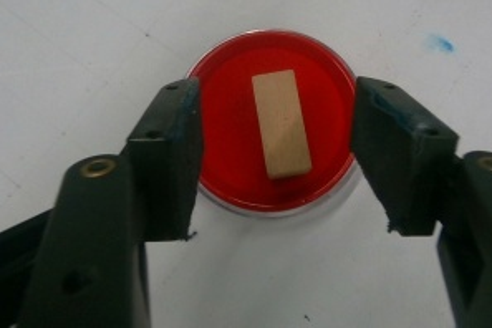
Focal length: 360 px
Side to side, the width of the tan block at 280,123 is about 15 mm.
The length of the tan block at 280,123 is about 36 mm.
